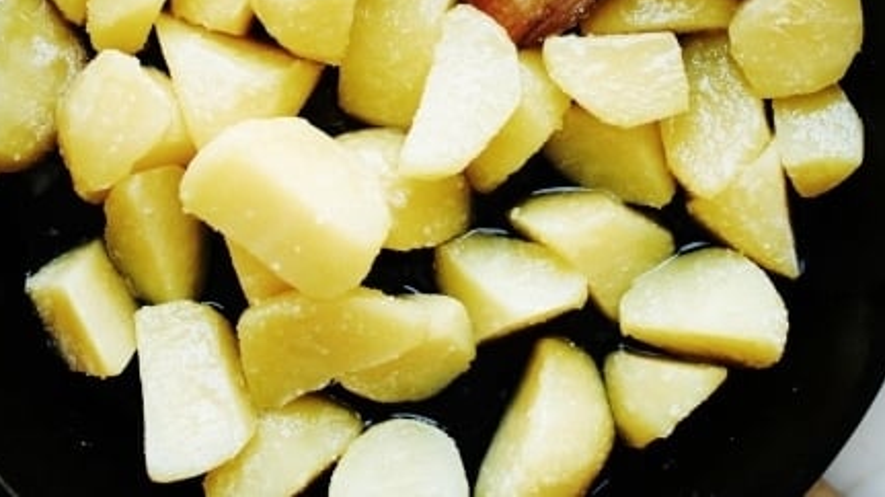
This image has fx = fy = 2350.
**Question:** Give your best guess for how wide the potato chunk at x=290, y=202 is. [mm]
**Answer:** Best guess: 36 mm.

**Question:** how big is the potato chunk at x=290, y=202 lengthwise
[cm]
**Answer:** Somewhere around 5 cm.

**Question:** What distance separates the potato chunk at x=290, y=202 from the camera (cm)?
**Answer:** The depth is 60 cm.

